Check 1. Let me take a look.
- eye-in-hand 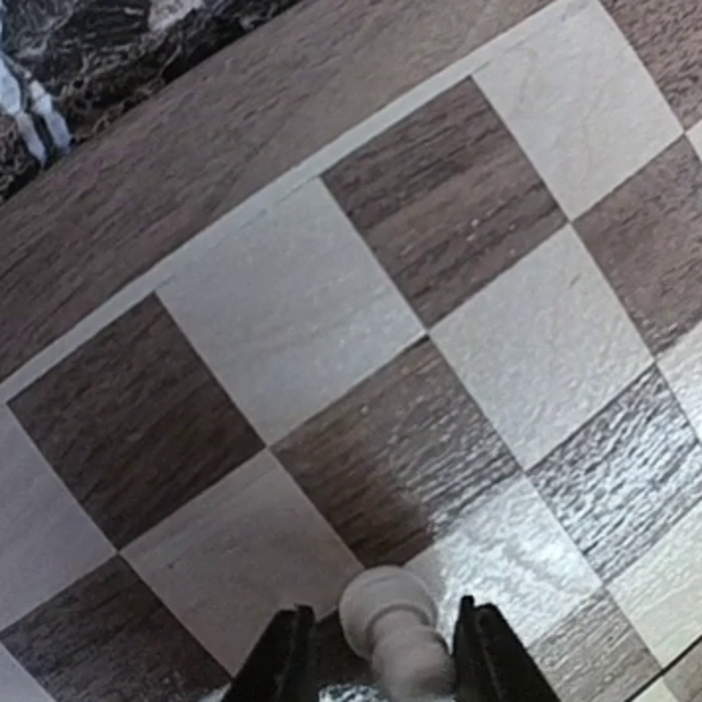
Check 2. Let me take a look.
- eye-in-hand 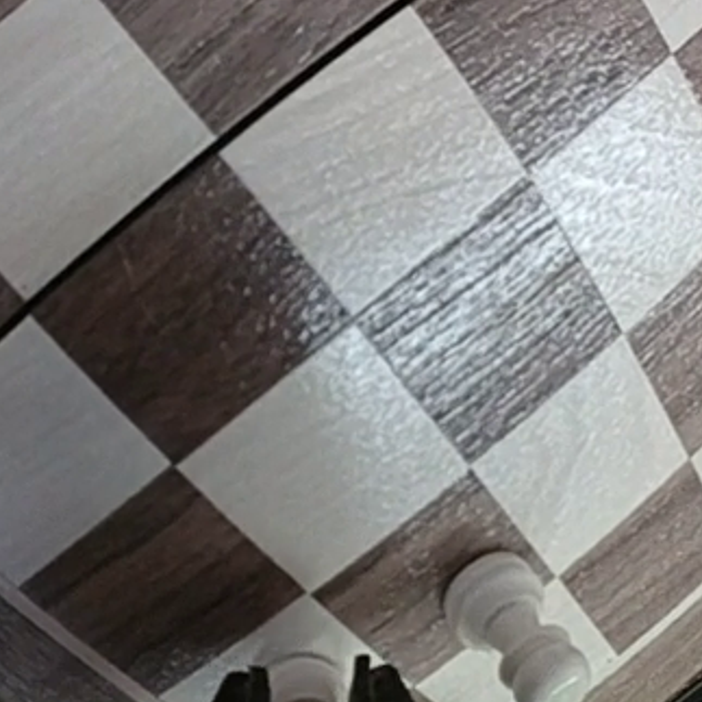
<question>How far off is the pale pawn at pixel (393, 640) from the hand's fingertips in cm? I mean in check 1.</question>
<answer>0.7 centimetres</answer>
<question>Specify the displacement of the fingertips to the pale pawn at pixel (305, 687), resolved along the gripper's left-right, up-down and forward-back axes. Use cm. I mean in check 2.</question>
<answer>left 0.1 centimetres / up 0.9 centimetres / back 0.5 centimetres</answer>
